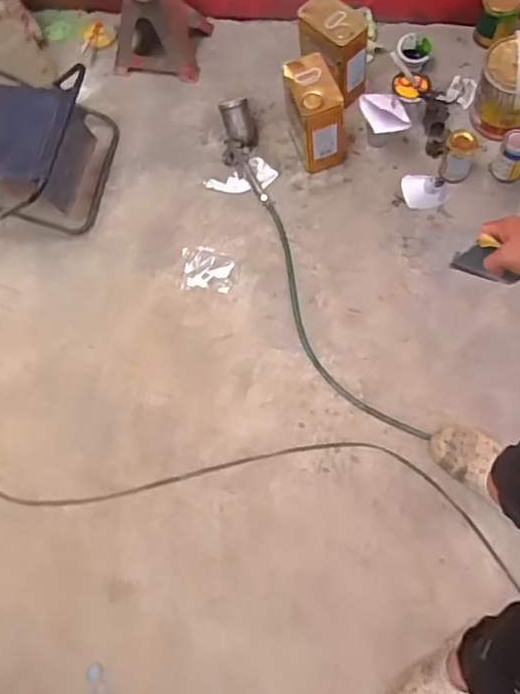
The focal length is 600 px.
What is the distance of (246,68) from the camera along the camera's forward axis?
1.604 meters

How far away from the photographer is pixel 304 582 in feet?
4.135

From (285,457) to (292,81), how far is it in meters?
0.847

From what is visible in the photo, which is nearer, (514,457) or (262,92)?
(514,457)

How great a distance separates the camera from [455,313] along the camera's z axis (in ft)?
4.566

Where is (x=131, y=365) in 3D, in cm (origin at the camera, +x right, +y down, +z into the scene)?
(-29.8, 3.7, 142.8)

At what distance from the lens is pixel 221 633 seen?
124.9 cm

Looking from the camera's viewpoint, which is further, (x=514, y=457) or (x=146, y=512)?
(x=146, y=512)

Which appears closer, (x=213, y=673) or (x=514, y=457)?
(x=514, y=457)

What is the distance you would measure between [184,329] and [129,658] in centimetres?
66.1

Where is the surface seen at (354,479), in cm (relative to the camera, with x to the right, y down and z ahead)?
(20.1, 27.1, 130.4)

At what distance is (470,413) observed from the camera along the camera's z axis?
1294 millimetres

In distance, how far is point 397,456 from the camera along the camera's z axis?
1306 millimetres

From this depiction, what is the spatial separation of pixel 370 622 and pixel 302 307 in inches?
25.78

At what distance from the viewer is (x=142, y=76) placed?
1.605 metres

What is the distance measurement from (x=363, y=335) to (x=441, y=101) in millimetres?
661

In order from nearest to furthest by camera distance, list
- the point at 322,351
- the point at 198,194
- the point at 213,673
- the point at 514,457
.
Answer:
the point at 514,457
the point at 213,673
the point at 322,351
the point at 198,194

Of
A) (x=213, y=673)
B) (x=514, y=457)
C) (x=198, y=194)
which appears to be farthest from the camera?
(x=198, y=194)

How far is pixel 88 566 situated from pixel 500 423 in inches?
35.61

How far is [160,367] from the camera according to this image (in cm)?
142.0

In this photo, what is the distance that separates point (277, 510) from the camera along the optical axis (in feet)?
4.269

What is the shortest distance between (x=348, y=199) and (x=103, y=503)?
0.904 m

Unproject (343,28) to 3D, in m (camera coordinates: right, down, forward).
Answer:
(0.202, -0.767, 1.336)
